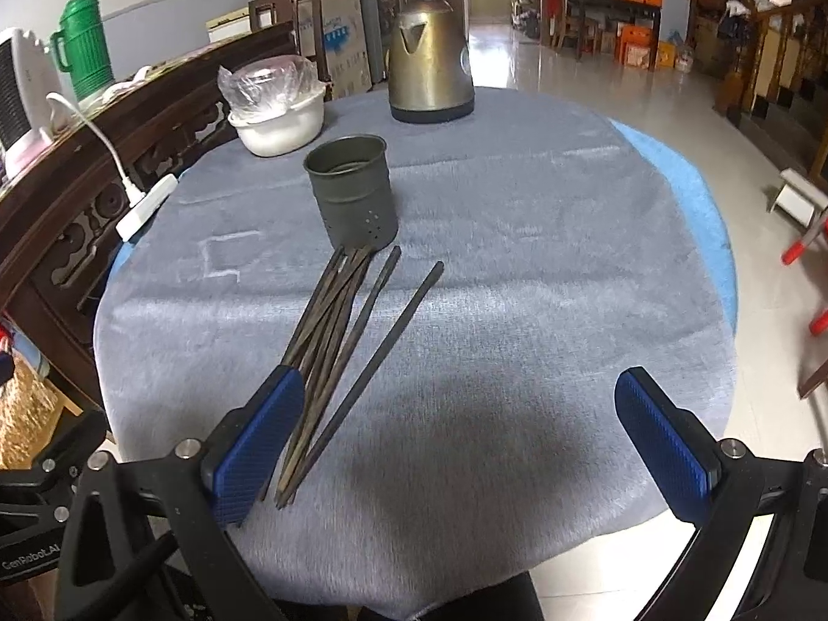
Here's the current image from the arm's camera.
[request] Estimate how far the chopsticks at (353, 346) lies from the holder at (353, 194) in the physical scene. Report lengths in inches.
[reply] 5 in
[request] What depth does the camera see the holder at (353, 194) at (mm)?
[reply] 332 mm
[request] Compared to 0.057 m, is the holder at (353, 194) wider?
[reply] yes
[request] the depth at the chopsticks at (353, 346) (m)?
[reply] 0.29 m
